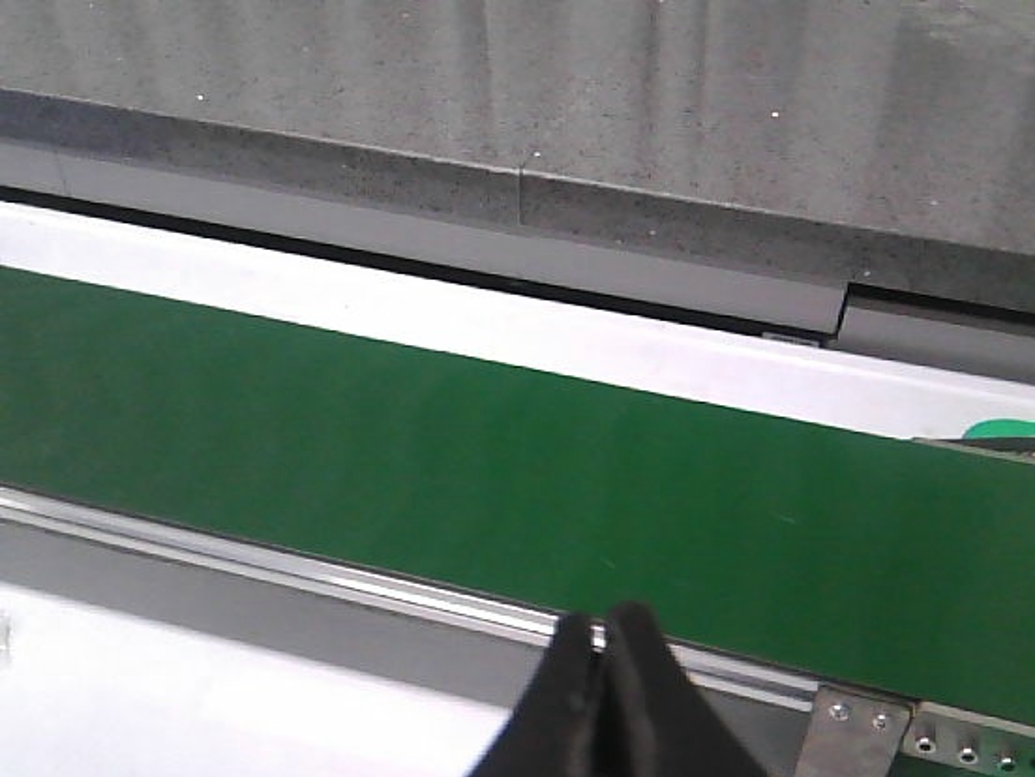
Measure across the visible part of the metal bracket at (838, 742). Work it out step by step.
True size ≈ 3.3 cm
Edge pixels: (806, 734), (893, 758)
Size in the image = √((893 − 806)² + (758 − 734)²) = 90 px
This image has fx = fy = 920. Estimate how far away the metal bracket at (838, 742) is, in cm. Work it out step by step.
Distance = focal length × true size ÷ size in the image = 920 × 3.3 ÷ 90 = 33.7 cm
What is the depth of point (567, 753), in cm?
8.0
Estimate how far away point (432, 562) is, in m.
0.371
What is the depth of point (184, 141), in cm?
64.5
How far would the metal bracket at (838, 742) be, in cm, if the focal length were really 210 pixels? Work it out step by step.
Distance = focal length × true size ÷ size in the image = 210 × 3.3 ÷ 90 = 7.7 cm
